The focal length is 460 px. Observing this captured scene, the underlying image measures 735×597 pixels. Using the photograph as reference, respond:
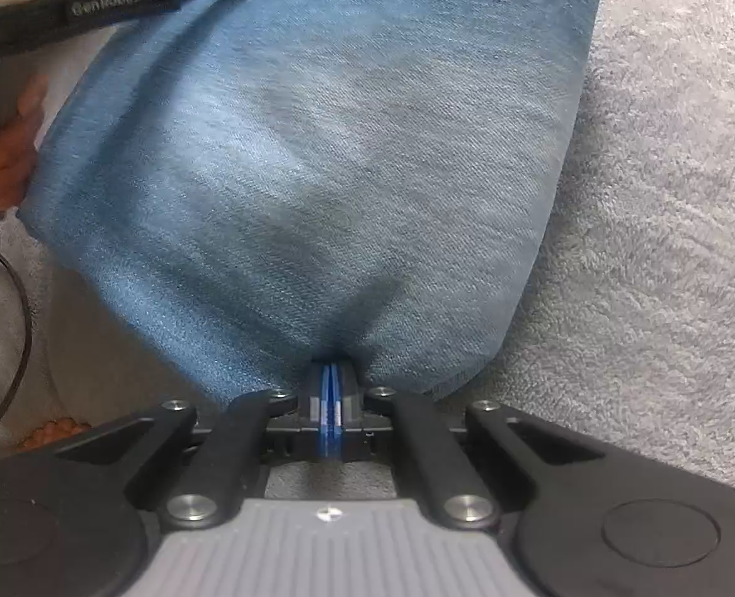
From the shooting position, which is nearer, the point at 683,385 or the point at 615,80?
the point at 683,385

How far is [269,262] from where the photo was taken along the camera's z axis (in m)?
0.156

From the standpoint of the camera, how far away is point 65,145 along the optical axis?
0.588 ft

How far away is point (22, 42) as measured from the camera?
4.25 inches

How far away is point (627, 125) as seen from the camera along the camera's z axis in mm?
160

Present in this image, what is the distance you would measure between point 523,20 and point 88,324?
0.261m

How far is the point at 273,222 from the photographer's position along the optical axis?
0.508ft

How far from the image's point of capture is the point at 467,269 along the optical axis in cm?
14.6

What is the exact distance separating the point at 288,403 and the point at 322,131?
0.096 m

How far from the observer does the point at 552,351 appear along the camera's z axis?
15.4cm

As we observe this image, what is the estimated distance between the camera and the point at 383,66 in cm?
15.3

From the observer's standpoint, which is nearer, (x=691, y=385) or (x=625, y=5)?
(x=691, y=385)

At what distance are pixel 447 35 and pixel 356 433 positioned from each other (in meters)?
0.135

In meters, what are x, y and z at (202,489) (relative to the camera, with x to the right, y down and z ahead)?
(-0.024, 0.029, 0.063)

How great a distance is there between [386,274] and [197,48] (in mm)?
130

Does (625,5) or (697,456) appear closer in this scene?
(697,456)

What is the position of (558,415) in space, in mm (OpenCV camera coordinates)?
(66, 41, 149)

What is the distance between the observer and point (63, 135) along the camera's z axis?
0.178 meters

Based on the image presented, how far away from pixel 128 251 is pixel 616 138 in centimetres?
20.0

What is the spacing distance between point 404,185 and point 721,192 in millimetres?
130

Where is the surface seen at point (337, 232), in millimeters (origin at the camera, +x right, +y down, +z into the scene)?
(-9, -22, 151)
